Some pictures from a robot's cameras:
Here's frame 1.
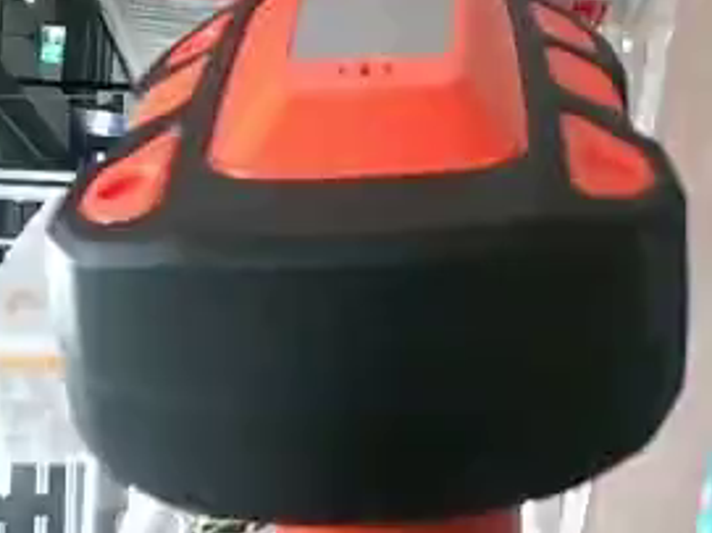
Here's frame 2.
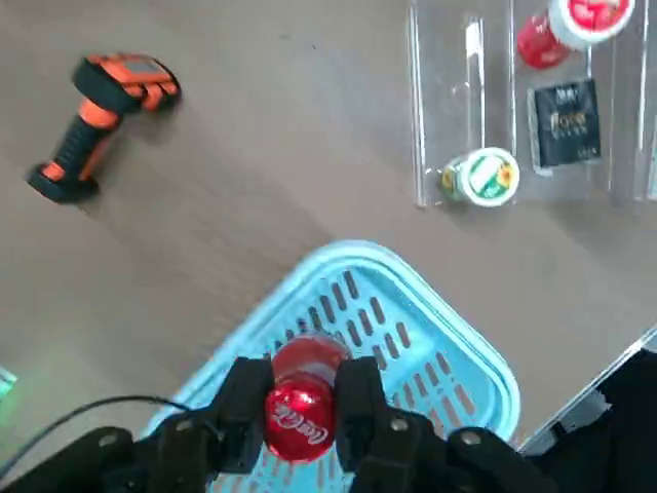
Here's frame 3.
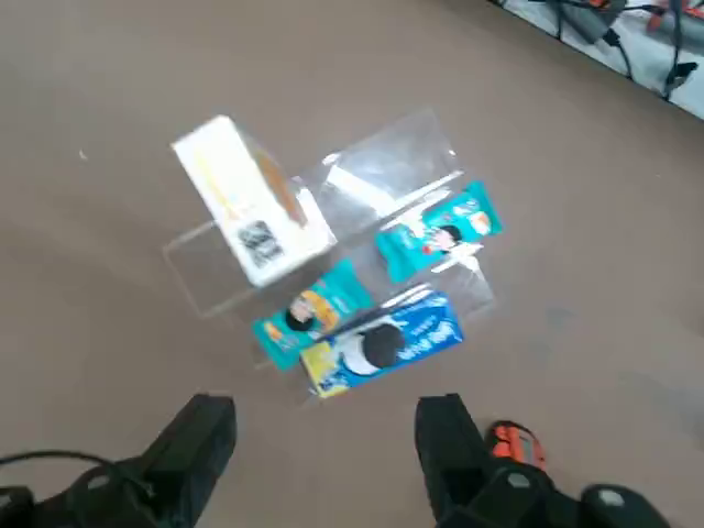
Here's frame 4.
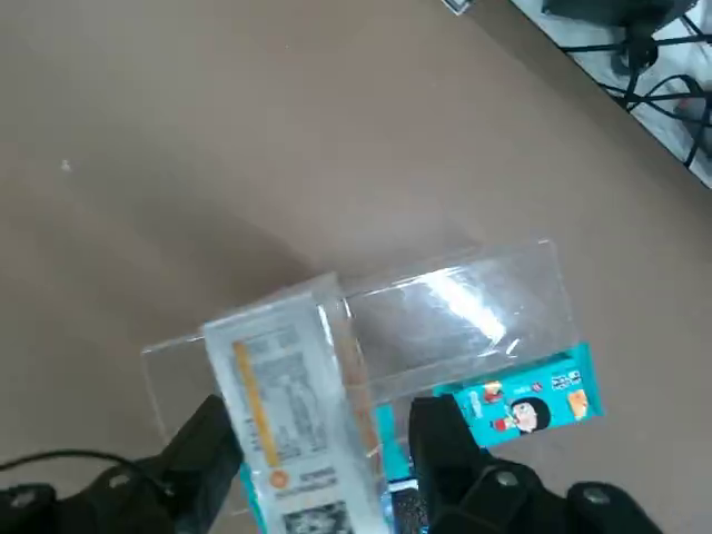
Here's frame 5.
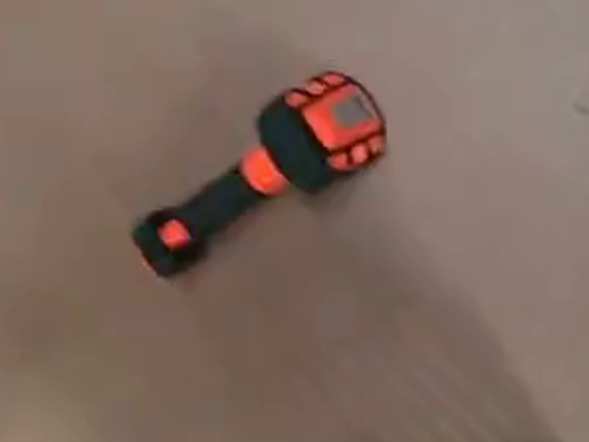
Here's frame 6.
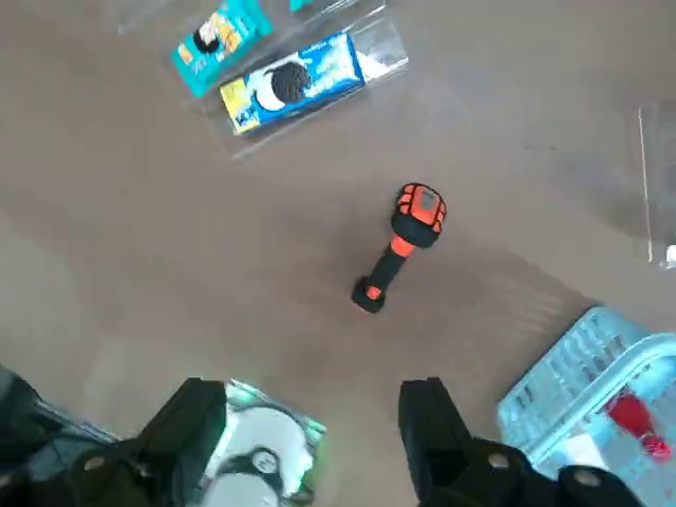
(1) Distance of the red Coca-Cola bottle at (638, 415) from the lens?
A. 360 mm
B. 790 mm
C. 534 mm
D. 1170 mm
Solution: C
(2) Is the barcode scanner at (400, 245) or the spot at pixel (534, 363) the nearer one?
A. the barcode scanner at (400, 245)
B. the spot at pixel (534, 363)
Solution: A
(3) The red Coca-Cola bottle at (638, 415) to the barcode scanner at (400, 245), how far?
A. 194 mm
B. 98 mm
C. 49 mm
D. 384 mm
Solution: D
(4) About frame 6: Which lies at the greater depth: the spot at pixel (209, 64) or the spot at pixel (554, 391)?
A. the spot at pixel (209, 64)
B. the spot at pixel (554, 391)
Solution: B
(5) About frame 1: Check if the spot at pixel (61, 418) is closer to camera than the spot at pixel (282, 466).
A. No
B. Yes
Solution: A
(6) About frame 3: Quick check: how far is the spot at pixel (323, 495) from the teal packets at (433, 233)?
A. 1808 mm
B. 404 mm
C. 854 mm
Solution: B
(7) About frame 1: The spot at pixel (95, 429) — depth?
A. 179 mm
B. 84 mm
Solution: B
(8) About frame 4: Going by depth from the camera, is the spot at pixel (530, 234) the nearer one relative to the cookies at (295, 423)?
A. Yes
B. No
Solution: B
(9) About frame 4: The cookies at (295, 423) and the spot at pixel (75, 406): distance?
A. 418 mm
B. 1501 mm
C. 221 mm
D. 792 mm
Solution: A
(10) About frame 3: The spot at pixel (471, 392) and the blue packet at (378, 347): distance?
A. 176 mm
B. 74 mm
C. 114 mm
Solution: A
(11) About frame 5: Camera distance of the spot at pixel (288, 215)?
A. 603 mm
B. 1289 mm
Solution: A
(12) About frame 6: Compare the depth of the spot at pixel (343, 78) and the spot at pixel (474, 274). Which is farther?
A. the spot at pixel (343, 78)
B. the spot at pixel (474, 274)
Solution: B
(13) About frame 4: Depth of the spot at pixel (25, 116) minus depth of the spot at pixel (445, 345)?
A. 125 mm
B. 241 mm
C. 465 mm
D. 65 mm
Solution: A
